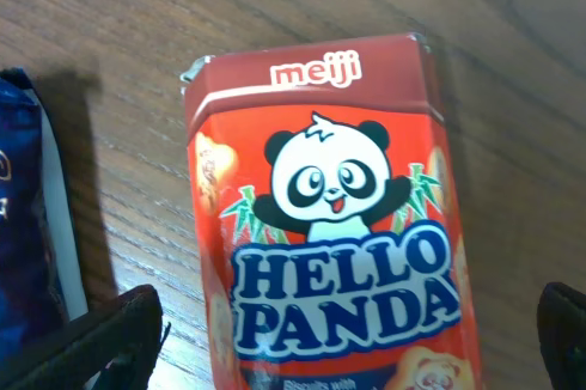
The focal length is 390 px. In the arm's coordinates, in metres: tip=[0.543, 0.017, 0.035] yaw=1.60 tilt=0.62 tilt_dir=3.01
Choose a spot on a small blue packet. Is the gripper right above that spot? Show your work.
Small blue packet: pixel (14, 298)
Going straight down, the gripper lands at: (343, 315)
Offset right in the image ~ -0.087 m
Offset up in the image ~ 0.003 m
Image right, in the arm's axes = (cos(yaw), sin(yaw)) = (cos(1.60), sin(1.60)) = (-0.029, 1.000)
Image up, in the arm's axes = (-sin(yaw), cos(yaw)) = (-1.000, -0.029)
Move = offset right * image right + offset up * image up = -0.087 * (-0.029, 1.000) + 0.003 * (-1.000, -0.029) = (0.000, -0.087) m
Target = tip + move = (0.543, 0.017) + (0.000, -0.087) = (0.543, -0.070) m
Length of the move = sqrt(0.000**2 + (-0.087)**2) = 0.087 m
Lined up (within 0.02 m)? 0.087 >= 0.02, so no
